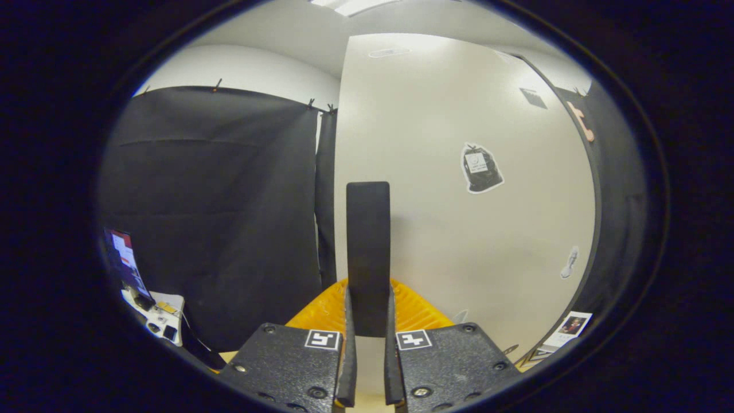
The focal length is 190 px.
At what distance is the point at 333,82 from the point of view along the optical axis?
132.5cm

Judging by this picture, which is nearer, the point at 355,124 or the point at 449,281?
the point at 449,281

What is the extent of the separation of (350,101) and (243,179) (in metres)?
0.479

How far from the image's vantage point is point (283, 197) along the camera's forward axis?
1.810ft

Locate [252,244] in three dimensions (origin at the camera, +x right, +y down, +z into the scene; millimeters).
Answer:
(-370, 120, 490)

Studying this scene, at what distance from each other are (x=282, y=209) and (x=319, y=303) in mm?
514

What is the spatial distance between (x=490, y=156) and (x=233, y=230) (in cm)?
63.4

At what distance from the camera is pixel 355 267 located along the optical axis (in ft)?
0.424

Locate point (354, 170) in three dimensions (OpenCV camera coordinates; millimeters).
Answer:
(-15, -49, 190)

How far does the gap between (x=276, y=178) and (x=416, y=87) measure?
0.532 meters

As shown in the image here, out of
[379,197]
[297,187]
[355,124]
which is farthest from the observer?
[297,187]

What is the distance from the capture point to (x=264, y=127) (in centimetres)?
53.5

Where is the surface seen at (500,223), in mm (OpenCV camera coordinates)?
(120, 13, 134)

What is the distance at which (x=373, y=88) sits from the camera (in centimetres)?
18.9

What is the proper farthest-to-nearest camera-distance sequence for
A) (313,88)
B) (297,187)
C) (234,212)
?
(313,88), (297,187), (234,212)

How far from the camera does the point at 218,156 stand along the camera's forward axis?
41.2 centimetres

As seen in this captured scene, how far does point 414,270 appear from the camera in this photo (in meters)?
0.162

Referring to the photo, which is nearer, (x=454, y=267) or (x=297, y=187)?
(x=454, y=267)

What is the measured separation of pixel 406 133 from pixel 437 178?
0.062 meters

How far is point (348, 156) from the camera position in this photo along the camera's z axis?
194 mm

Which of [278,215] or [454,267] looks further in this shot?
[278,215]

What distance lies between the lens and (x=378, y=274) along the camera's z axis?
12.6 cm

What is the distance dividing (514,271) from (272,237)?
60.9cm
